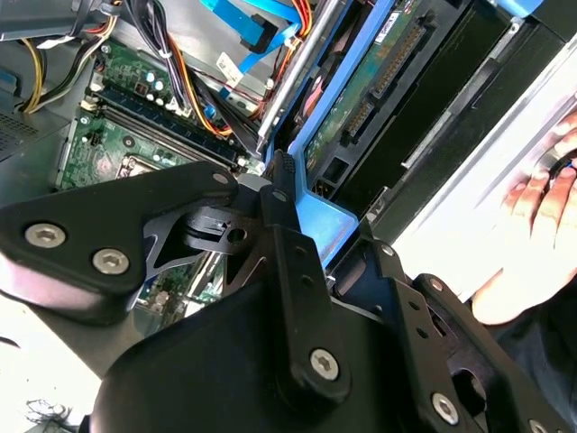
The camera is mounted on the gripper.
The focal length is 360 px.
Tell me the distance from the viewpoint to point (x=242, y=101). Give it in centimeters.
29.3 cm

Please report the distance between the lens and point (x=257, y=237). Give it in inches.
4.1 in

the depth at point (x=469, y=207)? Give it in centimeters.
41.5 cm

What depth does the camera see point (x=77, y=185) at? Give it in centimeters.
37.6 cm

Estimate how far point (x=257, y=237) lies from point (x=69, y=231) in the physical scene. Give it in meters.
0.048 m

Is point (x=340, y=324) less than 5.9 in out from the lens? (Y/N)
Y

